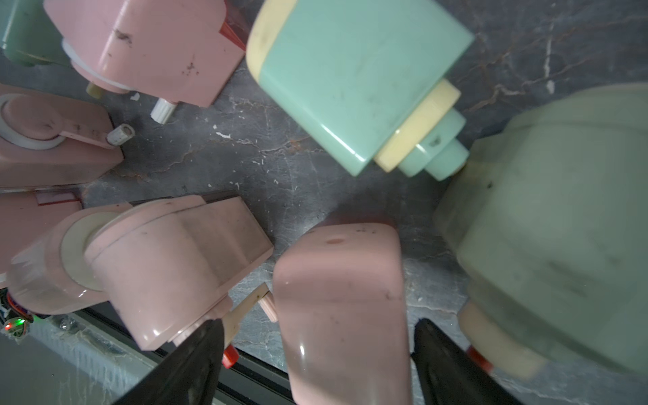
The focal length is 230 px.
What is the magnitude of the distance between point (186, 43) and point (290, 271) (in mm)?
128

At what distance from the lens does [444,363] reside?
0.242 feet

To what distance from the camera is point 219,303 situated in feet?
0.402

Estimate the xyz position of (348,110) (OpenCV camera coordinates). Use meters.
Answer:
(0.010, -0.028, 0.074)

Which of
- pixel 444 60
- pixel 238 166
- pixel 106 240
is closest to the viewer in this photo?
pixel 444 60

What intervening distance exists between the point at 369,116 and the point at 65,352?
17.87 inches

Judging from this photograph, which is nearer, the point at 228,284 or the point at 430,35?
the point at 430,35

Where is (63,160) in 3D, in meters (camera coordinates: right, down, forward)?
(-0.196, -0.029, 0.175)

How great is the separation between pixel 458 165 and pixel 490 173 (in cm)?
1.6

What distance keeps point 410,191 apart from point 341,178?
45 millimetres

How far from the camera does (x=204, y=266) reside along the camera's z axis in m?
0.118

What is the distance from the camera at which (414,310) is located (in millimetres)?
155

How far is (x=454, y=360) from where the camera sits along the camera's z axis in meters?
0.069

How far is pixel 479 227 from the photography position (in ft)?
0.255

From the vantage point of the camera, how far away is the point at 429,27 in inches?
2.54

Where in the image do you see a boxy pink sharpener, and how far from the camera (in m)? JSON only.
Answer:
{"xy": [341, 298], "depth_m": 0.083}

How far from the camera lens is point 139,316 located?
105 mm

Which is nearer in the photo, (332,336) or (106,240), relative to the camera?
(332,336)
